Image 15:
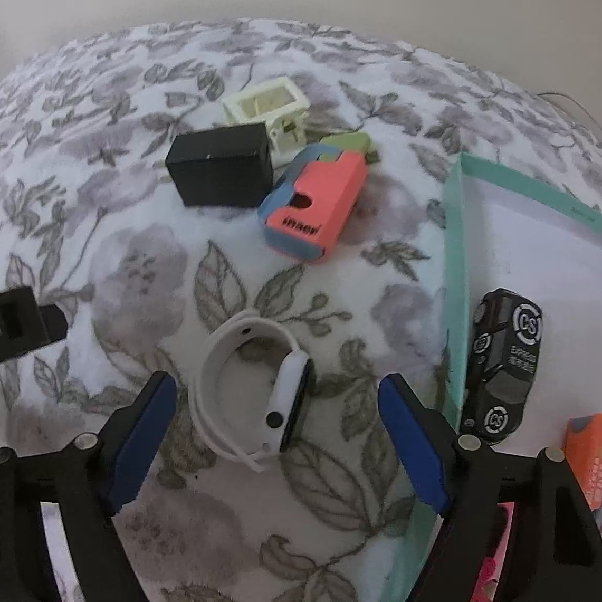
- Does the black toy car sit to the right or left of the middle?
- right
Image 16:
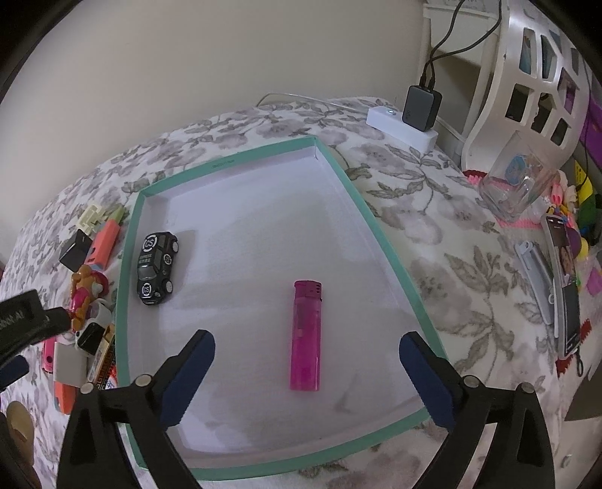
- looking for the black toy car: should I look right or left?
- left
